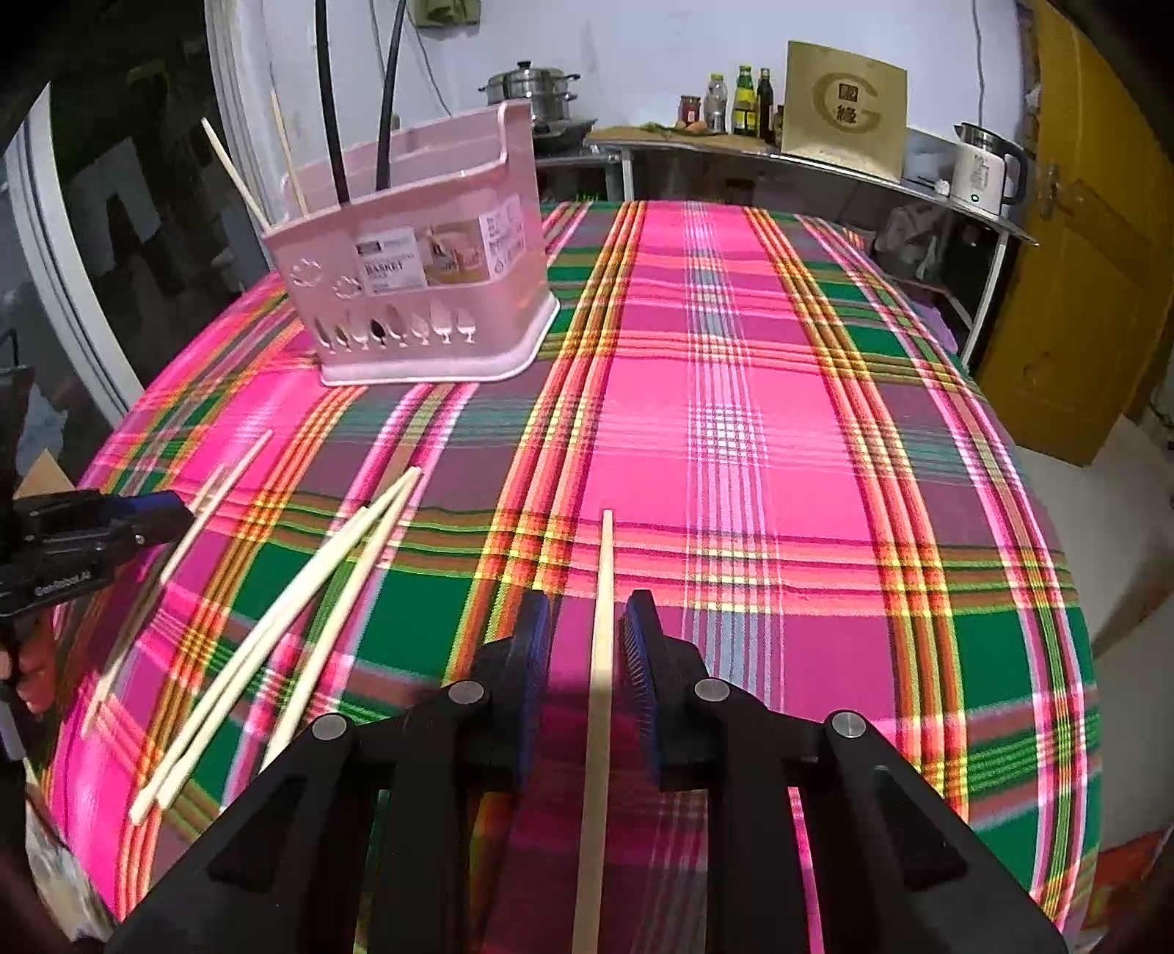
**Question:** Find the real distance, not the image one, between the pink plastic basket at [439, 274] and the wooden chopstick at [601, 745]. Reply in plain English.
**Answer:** It's about 0.202 m.

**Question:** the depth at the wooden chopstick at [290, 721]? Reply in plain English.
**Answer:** The camera is 0.116 m from the wooden chopstick at [290, 721].

